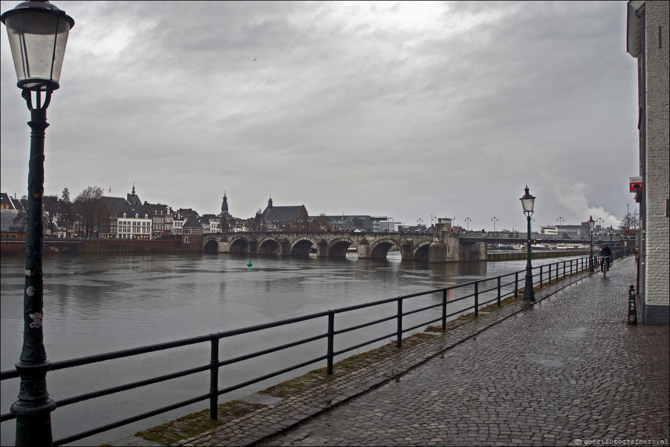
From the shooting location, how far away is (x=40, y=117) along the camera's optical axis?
11.8 feet

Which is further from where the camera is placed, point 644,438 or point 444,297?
point 444,297

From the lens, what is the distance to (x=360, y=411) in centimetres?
577

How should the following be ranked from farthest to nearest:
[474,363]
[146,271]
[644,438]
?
1. [146,271]
2. [474,363]
3. [644,438]

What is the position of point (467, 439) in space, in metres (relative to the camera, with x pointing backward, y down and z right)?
(-4.91, 2.14, 1.31)

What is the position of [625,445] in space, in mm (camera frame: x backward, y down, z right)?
(-4793, 2142, 2803)

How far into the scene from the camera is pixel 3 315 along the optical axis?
20875 mm

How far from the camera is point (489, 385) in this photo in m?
6.79

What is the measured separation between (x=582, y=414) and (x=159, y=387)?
888 centimetres

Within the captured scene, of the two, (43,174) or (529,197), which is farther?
(529,197)

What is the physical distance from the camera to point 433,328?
11461 millimetres

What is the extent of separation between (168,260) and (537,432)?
71575 mm

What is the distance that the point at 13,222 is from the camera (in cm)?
3688

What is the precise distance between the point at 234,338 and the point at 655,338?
11740mm

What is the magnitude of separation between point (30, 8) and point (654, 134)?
1316 centimetres

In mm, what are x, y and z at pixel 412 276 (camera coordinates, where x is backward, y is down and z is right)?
(-45906, 4916, 7182)

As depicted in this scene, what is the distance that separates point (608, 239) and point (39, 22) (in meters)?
86.6

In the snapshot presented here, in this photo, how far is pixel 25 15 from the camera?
3.41m

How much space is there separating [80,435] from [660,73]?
45.3ft

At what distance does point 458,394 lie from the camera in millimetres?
6422

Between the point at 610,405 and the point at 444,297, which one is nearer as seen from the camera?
the point at 610,405

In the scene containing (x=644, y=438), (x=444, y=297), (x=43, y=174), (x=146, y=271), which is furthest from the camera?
(x=146, y=271)

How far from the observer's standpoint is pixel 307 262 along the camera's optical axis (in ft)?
231
